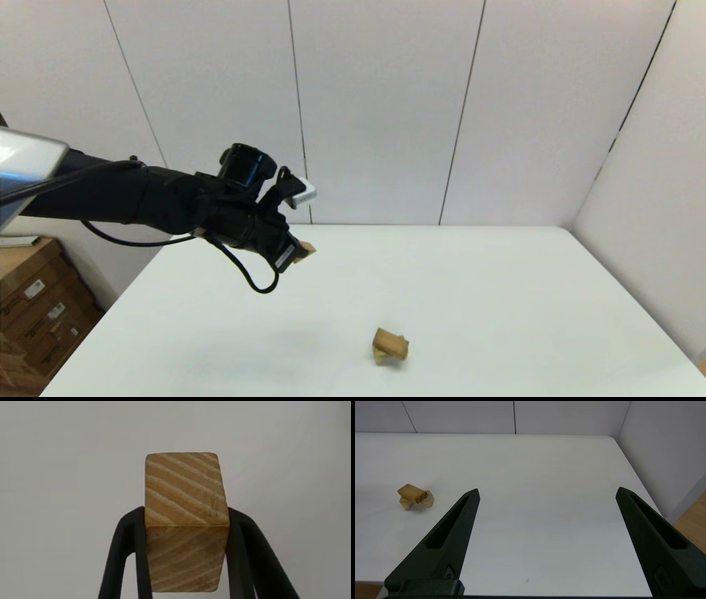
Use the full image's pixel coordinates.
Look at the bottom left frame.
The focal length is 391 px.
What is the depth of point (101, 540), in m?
0.326
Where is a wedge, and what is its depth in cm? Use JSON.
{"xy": [182, 497], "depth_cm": 12.3}
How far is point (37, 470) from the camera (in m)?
0.334
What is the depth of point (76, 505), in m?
0.329
